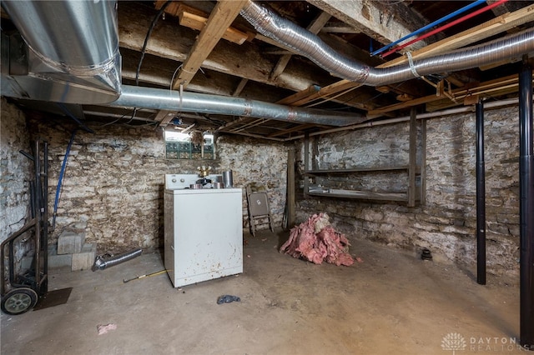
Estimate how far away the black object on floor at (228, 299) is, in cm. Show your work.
Edges: (216, 301), (240, 298)
Physical size ~ 22.3 cm
Apparent size = sqrt((240 - 216)**2 + (301 - 298)**2) = 24 px
Focal length ~ 230 px
Depth = focal length * physical size / apparent size = 230 * 22.3 / 24 = 213.7 cm
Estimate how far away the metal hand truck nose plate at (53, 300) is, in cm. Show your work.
Edges: (33, 310), (72, 287)
Physical size ~ 41.5 cm
Apparent size = sqrt((72 - 33)**2 + (310 - 287)**2) = 45 px
Depth = focal length * physical size / apparent size = 230 * 41.5 / 45 = 212.1 cm
